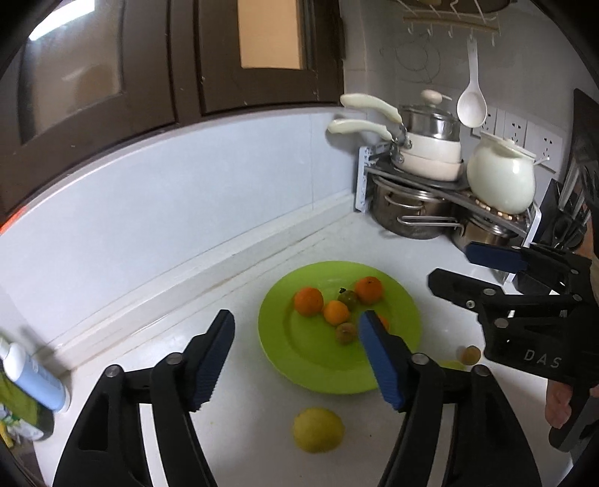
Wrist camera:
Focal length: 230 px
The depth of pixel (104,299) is 249 mm.
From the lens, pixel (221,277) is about 372 mm away.
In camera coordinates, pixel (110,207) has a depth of 215 mm.
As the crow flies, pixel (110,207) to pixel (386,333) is 315 mm.
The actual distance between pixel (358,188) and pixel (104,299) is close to 540 mm.
